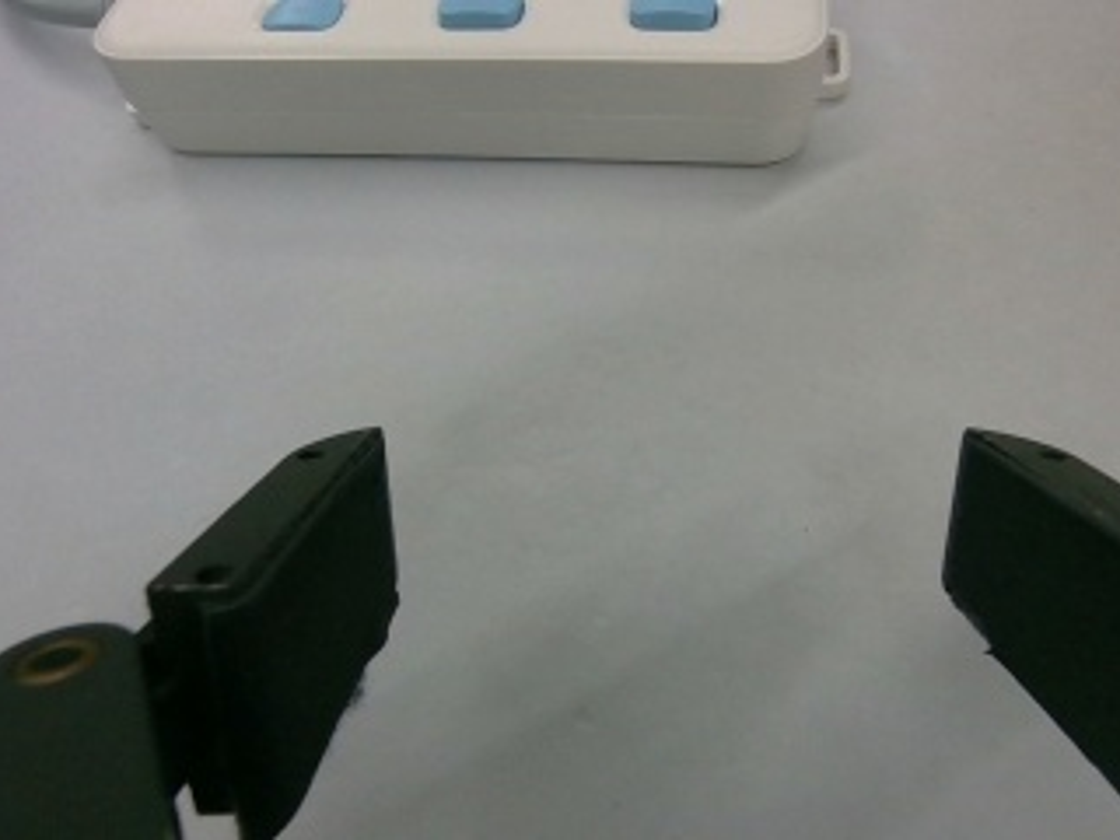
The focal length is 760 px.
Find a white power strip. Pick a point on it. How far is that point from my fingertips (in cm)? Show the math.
Where the fingertips would meet: at (677, 471), depth ≈ 11.4 cm
White power strip: at (603, 78), depth ≈ 16.1 cm
Ahead = object depth - fingertip depth = 16.1 - 11.4 = 4.7 cm
Right of the fingertips ≈ -1.1 cm
Down from the fingertips ≈ -8.0 cm
Straight-line distance = √(ahead² + right² + down²) = √(4.7² + (-1.1)² + (-8.0)²) = 9.3 cm
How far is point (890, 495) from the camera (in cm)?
13.8
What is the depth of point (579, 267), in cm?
16.9
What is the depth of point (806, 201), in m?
0.175
